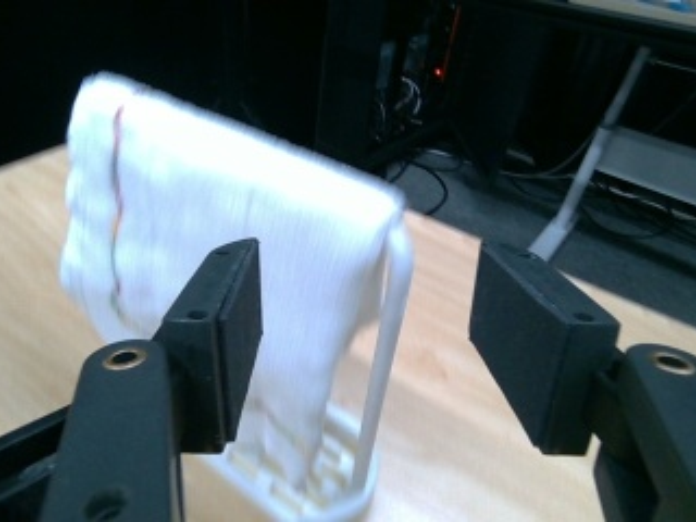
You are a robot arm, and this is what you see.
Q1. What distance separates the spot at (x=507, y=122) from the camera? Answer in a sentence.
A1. In this image, the depth of the spot at (x=507, y=122) is roughly 59.1 in.

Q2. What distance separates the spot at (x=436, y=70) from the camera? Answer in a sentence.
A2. In this image, the depth of the spot at (x=436, y=70) is roughly 75.0 in.

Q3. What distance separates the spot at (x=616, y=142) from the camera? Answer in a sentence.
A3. In this image, the depth of the spot at (x=616, y=142) is roughly 56.6 in.

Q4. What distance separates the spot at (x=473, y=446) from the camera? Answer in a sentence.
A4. In this image, the depth of the spot at (x=473, y=446) is roughly 11.7 in.

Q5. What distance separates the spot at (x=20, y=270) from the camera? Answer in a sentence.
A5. In this image, the depth of the spot at (x=20, y=270) is roughly 15.0 in.

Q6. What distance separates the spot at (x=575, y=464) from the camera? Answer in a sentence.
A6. In this image, the depth of the spot at (x=575, y=464) is roughly 11.7 in.

